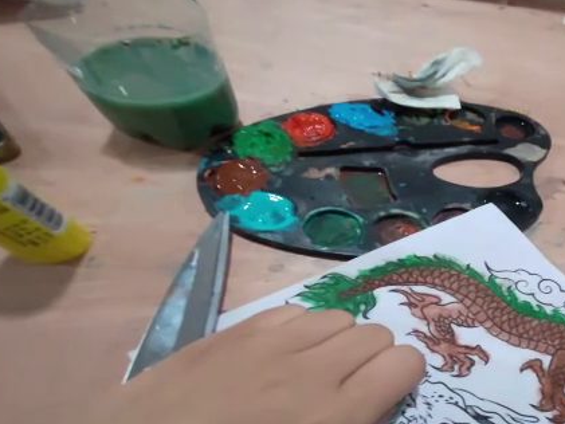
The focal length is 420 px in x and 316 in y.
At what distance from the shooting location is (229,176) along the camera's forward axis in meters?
0.255

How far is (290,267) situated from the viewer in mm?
221

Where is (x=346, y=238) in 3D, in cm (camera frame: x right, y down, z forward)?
(3.3, 1.8, 22.6)

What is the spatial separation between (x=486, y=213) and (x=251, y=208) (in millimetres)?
126

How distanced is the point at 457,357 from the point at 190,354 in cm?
11.2

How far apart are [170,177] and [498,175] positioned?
18.9 centimetres

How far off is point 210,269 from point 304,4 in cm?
30.5

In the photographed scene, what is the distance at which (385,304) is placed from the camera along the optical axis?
0.645ft

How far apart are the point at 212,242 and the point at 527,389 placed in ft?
0.573

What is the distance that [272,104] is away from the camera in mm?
304

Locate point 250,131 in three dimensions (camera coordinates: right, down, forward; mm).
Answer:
(-15, -60, 276)

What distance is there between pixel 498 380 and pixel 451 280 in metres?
0.068

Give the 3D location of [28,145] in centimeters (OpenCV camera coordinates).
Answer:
(-12.4, -4.2, 28.9)

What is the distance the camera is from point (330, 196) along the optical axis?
0.240 meters

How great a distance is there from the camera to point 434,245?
0.694 ft

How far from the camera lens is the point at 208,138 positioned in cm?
27.6

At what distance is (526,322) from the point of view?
0.180 metres

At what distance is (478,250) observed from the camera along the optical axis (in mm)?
207
